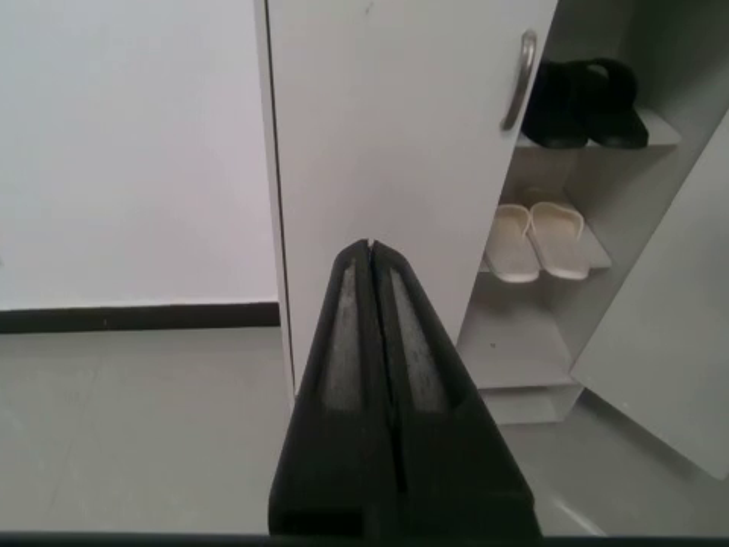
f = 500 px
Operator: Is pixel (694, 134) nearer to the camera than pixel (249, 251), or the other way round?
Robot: pixel (694, 134)
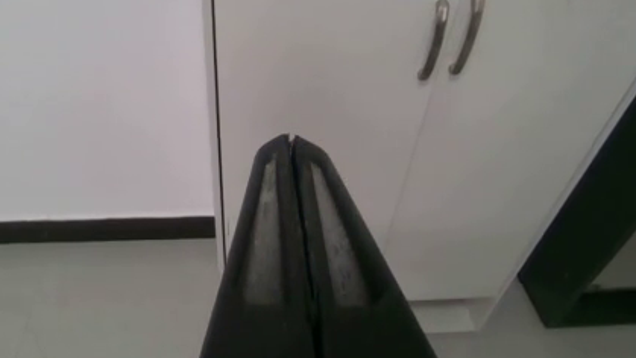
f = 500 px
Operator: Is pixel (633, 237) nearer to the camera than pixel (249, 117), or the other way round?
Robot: pixel (249, 117)
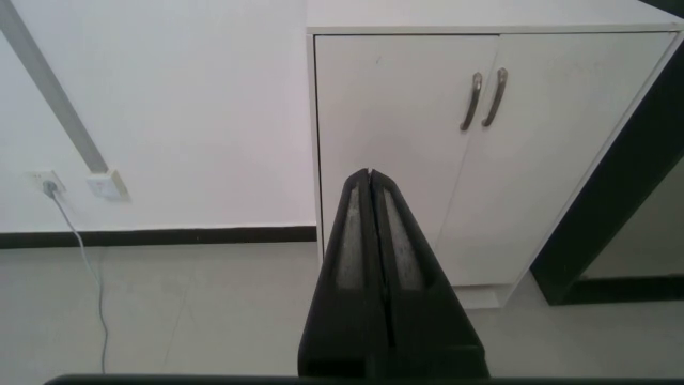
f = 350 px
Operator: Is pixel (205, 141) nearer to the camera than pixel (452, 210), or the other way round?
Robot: pixel (452, 210)
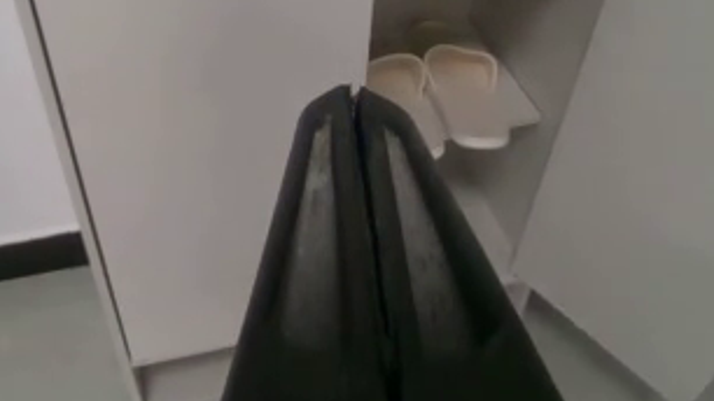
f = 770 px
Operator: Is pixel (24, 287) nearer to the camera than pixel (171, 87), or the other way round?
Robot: pixel (171, 87)
